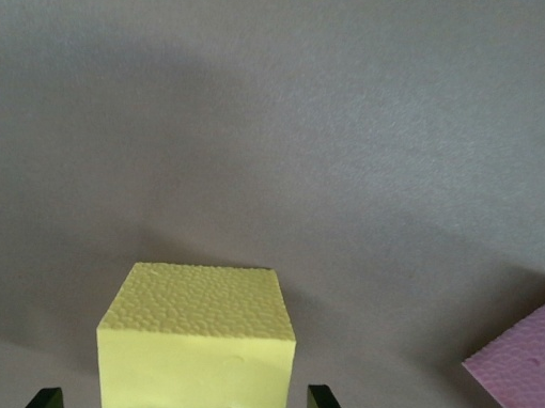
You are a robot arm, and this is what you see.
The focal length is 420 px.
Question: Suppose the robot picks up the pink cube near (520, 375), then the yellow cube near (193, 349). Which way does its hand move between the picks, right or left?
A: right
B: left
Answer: B

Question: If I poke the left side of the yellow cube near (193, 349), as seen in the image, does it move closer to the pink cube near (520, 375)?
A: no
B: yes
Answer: B

